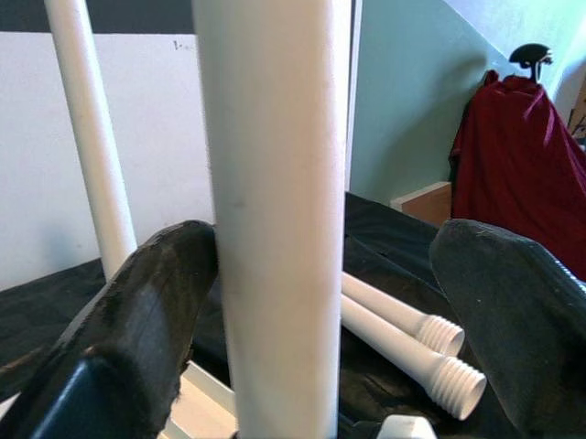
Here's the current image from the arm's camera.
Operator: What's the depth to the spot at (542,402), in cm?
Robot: 6.2 cm
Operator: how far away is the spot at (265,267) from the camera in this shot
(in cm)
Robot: 8.3 cm
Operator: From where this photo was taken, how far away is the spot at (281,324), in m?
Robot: 0.086 m
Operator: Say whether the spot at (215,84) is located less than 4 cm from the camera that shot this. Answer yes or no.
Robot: no
